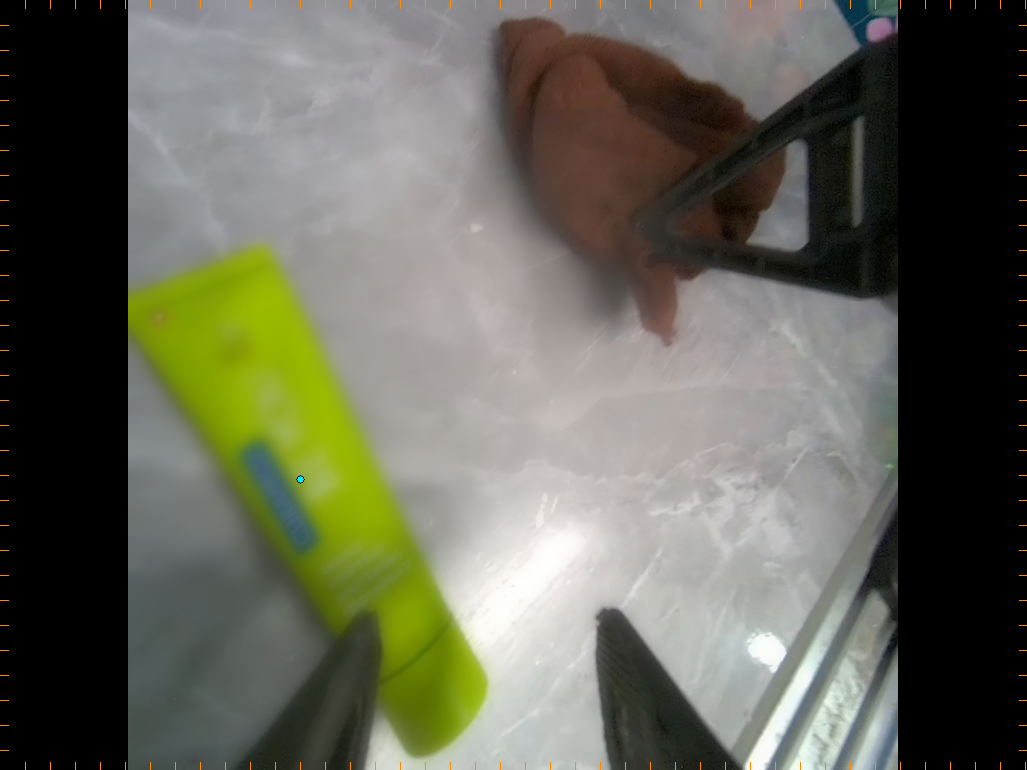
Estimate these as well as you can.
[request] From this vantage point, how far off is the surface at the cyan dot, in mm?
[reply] 121
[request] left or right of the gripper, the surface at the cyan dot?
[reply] left
